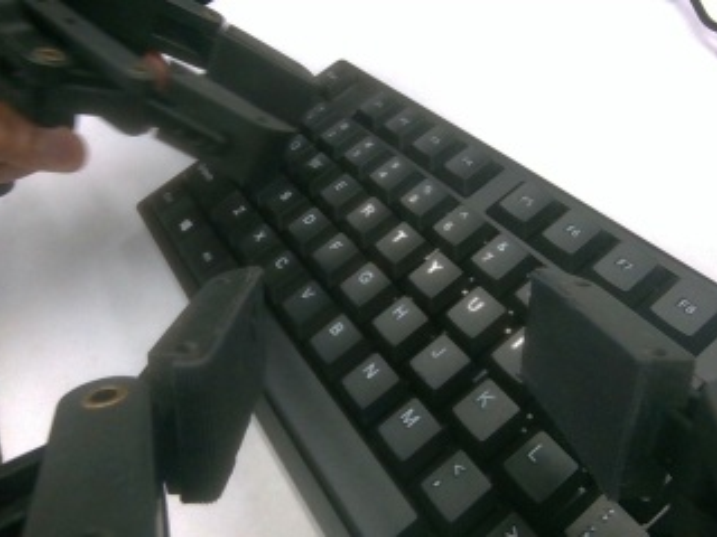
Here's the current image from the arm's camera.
**Question:** The keys @ (370,287) is how far from the camera, in centimeters? Round it.
**Answer:** Roughly 16 centimeters from the viewpoint.

**Question:** I'm trying to figure out if the point at (538,79) or the point at (406,211) is closer to the camera. Which?
**Answer:** That's the point at (406,211).

**Question:** Need the farther of the point at (140,430) and the point at (516,211) from the camera.
**Answer:** The point at (516,211) lies farther out.

**Question:** is the point at (608,189) more distant from the lens than the point at (473,426)
**Answer:** yes

**Question:** What is the distance between the camera and the point at (133,345), in centimeters? Round it.
**Answer:** 20 centimeters, roughly.

**Question:** How far is the keys @ (370,287) located from the point at (538,79), in centimeters? Round it.
**Answer:** Roughly 14 centimeters.

